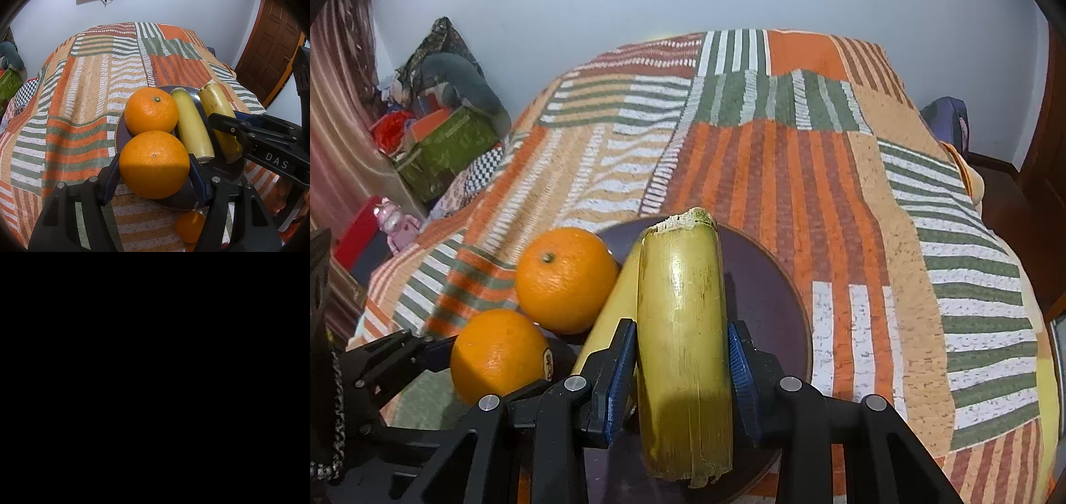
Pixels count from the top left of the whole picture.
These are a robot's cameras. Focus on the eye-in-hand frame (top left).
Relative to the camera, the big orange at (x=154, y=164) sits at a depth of 8 centimetres.
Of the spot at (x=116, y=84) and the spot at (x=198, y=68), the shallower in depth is the spot at (x=116, y=84).
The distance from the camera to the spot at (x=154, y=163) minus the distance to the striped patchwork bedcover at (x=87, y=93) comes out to -12 centimetres.
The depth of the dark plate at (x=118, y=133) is 14 centimetres.
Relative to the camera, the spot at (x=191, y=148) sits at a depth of 13 centimetres.
